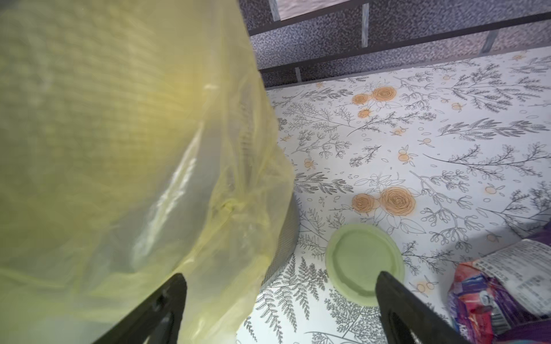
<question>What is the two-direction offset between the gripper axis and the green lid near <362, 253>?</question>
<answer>9.5 centimetres right, 8.7 centimetres down</answer>
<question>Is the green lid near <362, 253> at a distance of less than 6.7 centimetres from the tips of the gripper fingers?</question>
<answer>no</answer>
